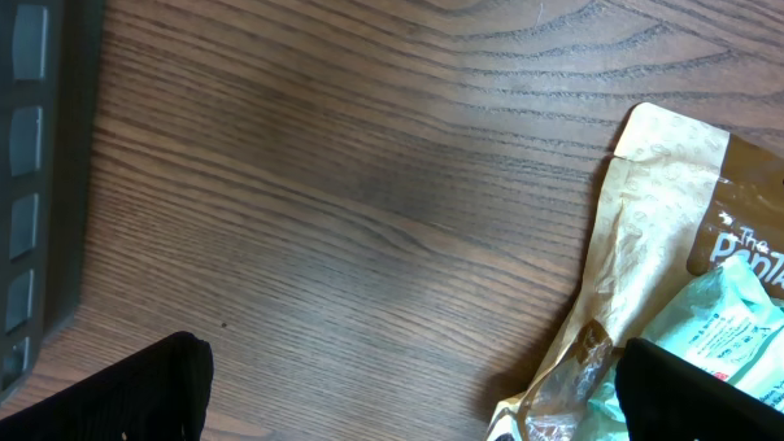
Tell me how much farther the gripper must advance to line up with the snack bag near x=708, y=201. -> Looks like 0.100 m.
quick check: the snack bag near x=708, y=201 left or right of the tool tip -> I'm going with right.
